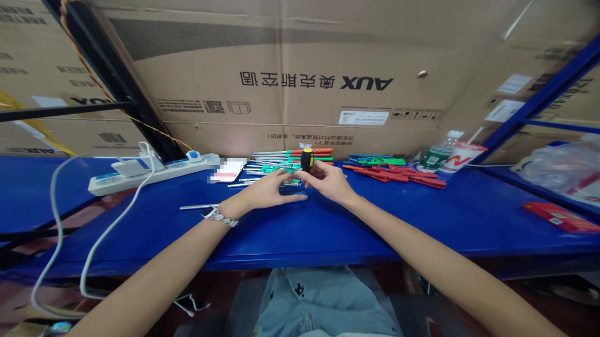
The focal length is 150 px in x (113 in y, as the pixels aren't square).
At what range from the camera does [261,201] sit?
0.275 metres

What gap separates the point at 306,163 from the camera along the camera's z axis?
0.290 metres

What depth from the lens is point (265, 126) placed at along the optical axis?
1.530 ft

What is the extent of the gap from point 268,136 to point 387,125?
383 millimetres

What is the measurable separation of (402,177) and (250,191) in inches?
17.10

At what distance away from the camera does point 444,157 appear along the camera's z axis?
489 millimetres

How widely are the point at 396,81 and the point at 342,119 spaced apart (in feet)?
0.560

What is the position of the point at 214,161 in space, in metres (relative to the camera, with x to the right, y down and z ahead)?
(-0.282, -0.029, 0.467)

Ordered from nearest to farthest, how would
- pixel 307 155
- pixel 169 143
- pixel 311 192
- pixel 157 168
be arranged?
pixel 307 155, pixel 311 192, pixel 157 168, pixel 169 143

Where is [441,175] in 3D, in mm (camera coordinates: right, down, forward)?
(514, 34, 569)

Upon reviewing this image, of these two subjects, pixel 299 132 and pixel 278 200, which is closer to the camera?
pixel 278 200

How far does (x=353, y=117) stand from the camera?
45.0cm

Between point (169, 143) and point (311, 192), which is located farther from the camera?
point (169, 143)

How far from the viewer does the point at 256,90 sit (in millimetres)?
389

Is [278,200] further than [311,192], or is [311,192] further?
[311,192]

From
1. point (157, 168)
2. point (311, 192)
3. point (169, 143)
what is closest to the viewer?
point (311, 192)

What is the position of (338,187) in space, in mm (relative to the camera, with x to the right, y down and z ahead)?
(63, 48, 284)

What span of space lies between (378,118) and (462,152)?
31.7 centimetres

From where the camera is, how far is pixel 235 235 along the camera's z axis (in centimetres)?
29.3

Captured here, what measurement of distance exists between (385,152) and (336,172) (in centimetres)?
37.9

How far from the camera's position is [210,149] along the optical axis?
0.512m

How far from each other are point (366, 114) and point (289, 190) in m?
0.367

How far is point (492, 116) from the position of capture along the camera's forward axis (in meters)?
0.490
